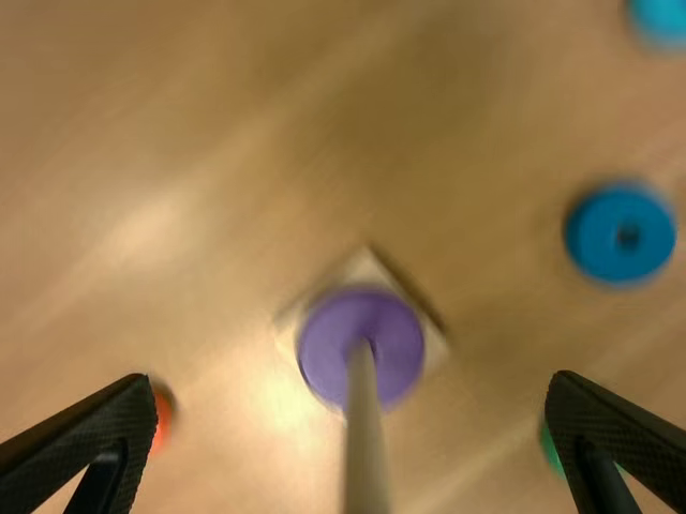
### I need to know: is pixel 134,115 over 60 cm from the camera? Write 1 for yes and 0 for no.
0

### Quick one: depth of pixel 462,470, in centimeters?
29.5 cm

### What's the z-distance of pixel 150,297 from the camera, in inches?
11.2 in

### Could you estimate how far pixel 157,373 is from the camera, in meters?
0.289 m

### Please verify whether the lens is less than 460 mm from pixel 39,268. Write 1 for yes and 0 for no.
1

